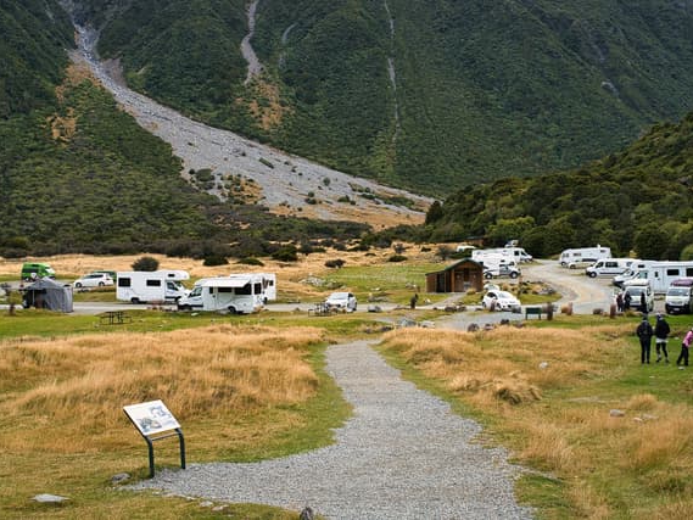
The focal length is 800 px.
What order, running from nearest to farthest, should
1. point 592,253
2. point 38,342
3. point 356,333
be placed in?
point 38,342 → point 356,333 → point 592,253

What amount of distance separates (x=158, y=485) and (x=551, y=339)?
19534 millimetres

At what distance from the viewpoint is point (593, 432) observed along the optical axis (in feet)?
44.2

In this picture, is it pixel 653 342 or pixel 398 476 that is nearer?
pixel 398 476

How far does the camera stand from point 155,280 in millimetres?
48509

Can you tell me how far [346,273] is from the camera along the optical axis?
2586 inches

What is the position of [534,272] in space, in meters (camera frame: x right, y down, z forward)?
(15.51, 1.01, 66.43)

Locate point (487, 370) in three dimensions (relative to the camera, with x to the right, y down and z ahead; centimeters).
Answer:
(374, 293, 2125)

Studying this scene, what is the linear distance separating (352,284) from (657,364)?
1442 inches

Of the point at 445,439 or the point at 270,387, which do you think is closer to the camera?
the point at 445,439

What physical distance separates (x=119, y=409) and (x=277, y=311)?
2809 cm

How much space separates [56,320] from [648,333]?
2611cm

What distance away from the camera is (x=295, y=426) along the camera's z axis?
1467 centimetres

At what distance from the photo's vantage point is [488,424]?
1462cm

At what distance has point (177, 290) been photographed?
4904 centimetres

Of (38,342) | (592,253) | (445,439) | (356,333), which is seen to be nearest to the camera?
(445,439)

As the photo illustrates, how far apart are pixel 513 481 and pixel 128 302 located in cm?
4179

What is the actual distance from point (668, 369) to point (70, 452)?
1552cm

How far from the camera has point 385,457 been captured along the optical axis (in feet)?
39.4

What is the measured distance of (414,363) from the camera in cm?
2365

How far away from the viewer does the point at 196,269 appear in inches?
2621

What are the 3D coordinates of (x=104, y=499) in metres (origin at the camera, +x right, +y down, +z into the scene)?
(-2.97, 2.94, 9.85)
